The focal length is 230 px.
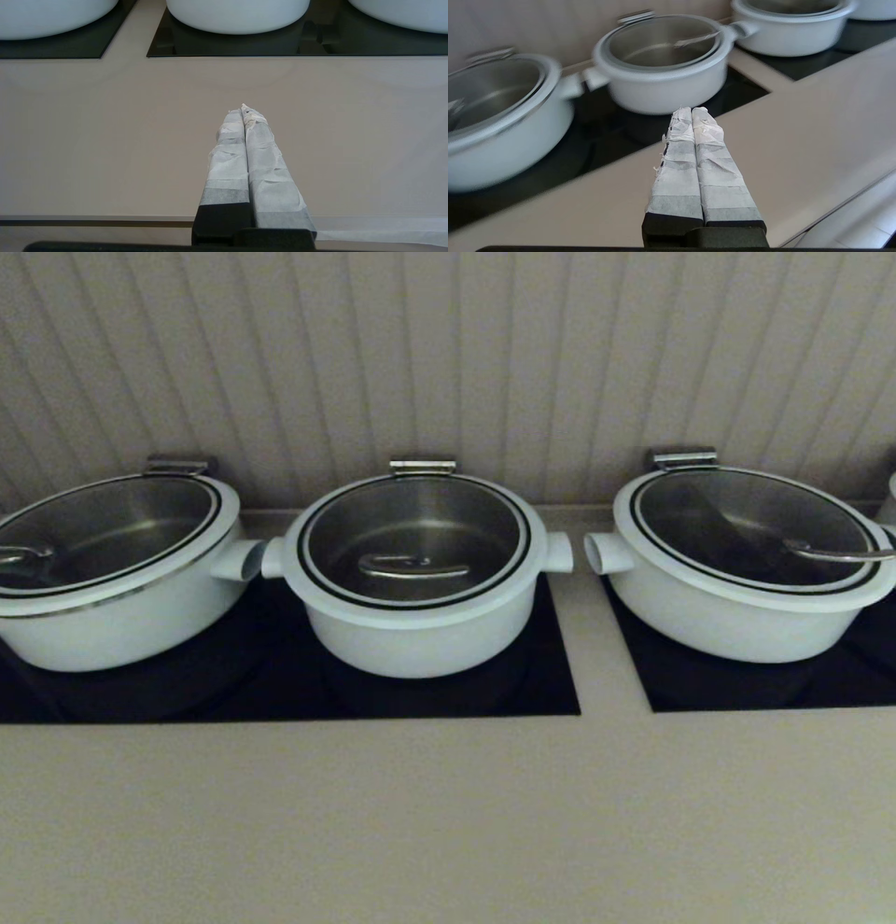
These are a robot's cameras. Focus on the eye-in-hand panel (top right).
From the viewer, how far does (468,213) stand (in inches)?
15.70

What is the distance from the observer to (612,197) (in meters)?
0.399

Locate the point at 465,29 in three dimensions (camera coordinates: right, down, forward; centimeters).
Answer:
(-50.9, -24.4, 55.1)

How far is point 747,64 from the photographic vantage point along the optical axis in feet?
2.219

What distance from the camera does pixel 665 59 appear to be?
2.223ft

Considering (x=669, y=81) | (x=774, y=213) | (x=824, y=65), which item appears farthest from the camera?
(x=824, y=65)

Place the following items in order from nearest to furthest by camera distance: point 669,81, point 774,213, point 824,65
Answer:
point 774,213, point 669,81, point 824,65

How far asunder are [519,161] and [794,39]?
2.434ft

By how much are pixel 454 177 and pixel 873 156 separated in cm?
76.5

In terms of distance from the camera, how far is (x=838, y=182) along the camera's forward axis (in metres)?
0.386

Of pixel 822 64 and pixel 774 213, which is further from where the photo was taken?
pixel 822 64

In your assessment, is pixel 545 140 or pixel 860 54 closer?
pixel 545 140

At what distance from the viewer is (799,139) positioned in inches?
18.39

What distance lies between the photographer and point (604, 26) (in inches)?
27.26

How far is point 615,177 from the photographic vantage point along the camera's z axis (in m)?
0.428

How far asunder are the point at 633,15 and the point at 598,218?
2.000 ft

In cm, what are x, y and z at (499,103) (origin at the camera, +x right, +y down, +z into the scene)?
(-43.1, -6.3, 56.0)

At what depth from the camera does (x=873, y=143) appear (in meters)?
0.441

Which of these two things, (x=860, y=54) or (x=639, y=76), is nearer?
(x=639, y=76)

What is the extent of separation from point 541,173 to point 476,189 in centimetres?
12.1

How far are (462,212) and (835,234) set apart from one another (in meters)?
0.620

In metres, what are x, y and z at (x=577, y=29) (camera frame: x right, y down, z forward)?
(-0.279, -0.292, 0.662)

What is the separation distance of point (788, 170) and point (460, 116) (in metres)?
0.692
